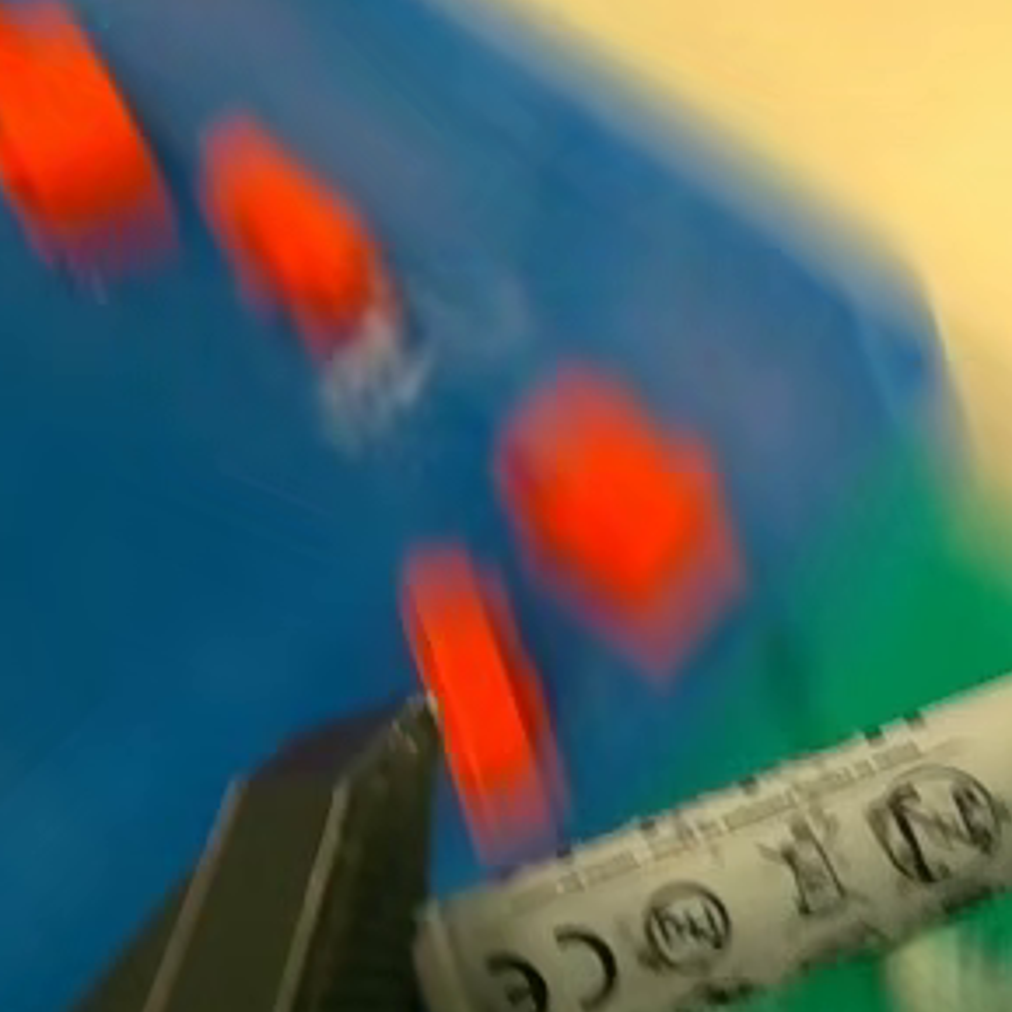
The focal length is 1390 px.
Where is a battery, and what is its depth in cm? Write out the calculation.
Pixel: (824, 859)
Edge pixels: (728, 790), (799, 972)
Span in the image = √((799 − 728)² + (972 − 790)²) = 195 px
True span ≈ 1.3 cm
Distance from the camera = focal length × true span ÷ span in the image = 1390 × 1.3 ÷ 195 = 9.3 cm
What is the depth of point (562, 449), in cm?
21.8
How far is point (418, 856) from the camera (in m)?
0.095
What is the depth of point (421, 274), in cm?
22.9
